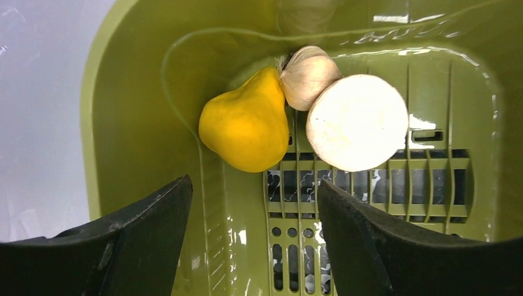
The yellow plastic pear measures 6.6 cm across.
The depth of the yellow plastic pear is 19.2 cm.
